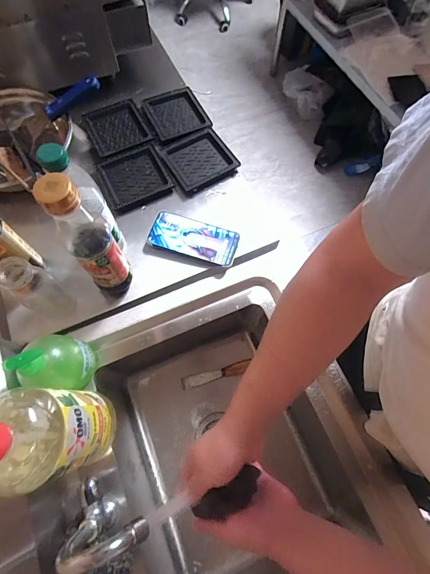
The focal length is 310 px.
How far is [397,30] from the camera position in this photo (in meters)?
1.681

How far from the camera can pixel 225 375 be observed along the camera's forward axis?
28.61 inches

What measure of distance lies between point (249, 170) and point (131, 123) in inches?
52.28

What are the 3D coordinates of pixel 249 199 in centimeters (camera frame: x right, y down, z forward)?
(20.3, -52.2, 181.9)

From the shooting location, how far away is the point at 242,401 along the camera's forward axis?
0.362 meters

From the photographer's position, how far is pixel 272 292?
0.587 meters

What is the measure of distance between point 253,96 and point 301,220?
1100mm

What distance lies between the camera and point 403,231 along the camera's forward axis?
23.3cm

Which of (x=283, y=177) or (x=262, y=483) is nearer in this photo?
(x=262, y=483)

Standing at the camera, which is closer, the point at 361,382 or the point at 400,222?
the point at 400,222

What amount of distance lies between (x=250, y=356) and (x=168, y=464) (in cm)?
30.1

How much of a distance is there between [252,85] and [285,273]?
1537 millimetres

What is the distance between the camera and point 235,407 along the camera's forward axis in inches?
14.25

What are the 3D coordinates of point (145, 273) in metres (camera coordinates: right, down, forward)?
(-0.131, -0.025, 0.576)

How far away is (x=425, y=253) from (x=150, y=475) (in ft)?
2.172

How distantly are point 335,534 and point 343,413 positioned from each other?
0.184 metres

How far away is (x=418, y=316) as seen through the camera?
0.314 metres

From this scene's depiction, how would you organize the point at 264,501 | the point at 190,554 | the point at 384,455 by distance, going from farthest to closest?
the point at 190,554 → the point at 384,455 → the point at 264,501

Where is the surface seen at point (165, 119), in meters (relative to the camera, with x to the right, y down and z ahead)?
(-0.120, -0.401, 0.733)

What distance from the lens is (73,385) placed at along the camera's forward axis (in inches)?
18.02

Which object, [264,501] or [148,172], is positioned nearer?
[264,501]

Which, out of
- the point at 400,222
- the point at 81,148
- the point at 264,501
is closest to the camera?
the point at 400,222

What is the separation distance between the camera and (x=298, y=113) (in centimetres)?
207.2
